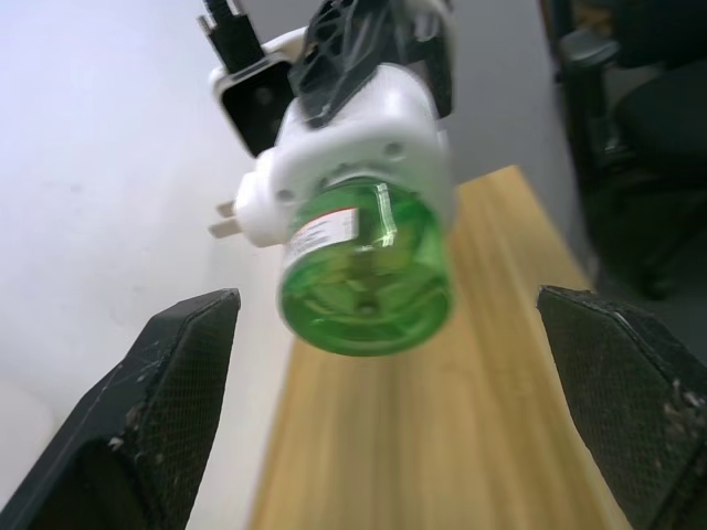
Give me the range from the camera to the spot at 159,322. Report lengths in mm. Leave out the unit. 76
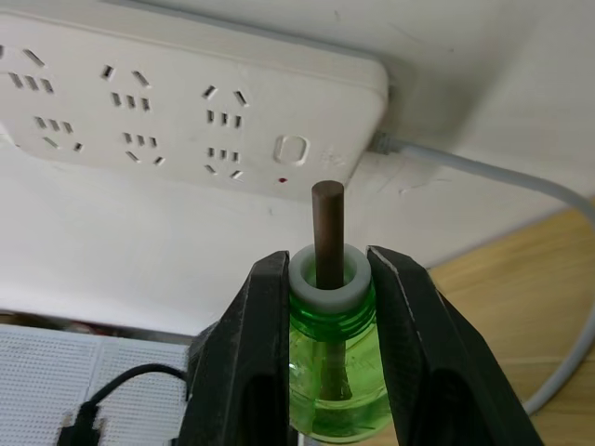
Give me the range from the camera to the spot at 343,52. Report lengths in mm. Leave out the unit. 151
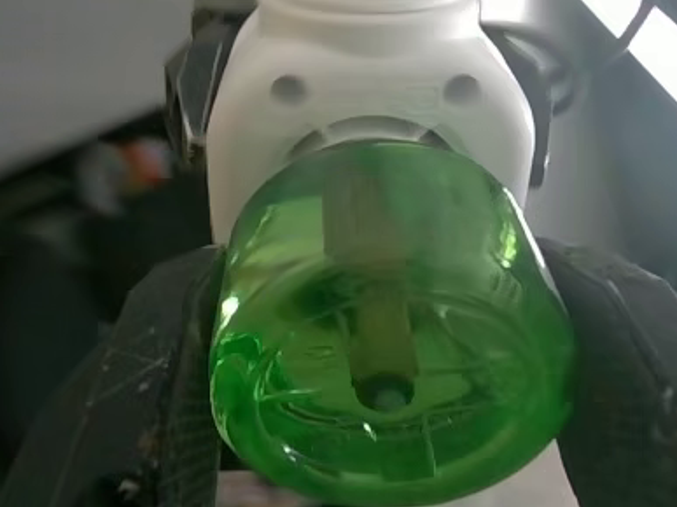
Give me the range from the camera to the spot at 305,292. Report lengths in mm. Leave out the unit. 74
